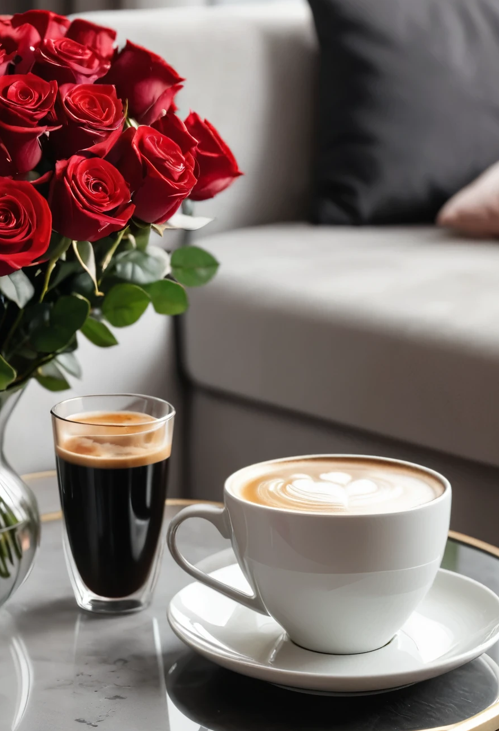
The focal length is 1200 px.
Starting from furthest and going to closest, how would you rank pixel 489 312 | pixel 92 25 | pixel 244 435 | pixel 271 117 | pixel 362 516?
pixel 271 117 → pixel 244 435 → pixel 489 312 → pixel 92 25 → pixel 362 516

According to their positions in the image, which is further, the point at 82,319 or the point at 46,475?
the point at 46,475

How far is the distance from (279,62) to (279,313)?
663 millimetres

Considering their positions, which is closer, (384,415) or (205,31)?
(384,415)

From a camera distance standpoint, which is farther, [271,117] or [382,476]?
[271,117]

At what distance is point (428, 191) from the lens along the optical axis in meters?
2.04

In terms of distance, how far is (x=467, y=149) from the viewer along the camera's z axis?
79.8 inches

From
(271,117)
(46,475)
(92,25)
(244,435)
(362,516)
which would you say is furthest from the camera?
(271,117)

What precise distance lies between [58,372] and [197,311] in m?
0.95

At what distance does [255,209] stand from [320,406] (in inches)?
25.1

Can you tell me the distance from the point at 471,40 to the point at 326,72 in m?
0.25

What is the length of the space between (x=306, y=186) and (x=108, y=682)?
5.28 ft

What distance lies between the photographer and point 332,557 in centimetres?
64

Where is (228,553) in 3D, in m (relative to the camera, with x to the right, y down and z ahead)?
(-0.01, 0.13, 0.84)

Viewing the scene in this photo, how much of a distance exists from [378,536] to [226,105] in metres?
1.52

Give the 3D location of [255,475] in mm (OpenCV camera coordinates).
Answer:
(4, 67, 727)

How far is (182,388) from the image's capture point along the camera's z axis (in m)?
1.88

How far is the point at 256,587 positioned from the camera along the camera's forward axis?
687mm

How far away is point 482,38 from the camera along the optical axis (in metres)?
2.06

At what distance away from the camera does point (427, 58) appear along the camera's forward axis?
203 cm

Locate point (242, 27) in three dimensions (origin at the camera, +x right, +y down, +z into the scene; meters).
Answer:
(-0.01, -0.59, 2.09)

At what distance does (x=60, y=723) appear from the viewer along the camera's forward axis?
64 centimetres

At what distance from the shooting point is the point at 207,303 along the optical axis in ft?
5.81
